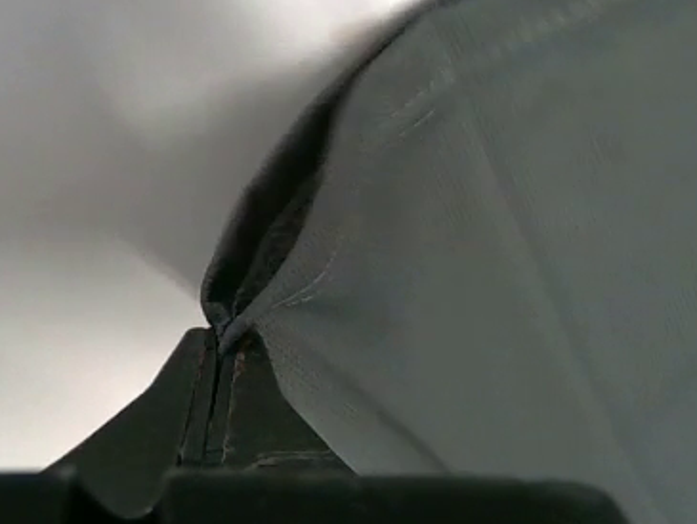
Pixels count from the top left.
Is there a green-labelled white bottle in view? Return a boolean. false
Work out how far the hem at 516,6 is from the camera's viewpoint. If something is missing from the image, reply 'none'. Around 14.7 cm.
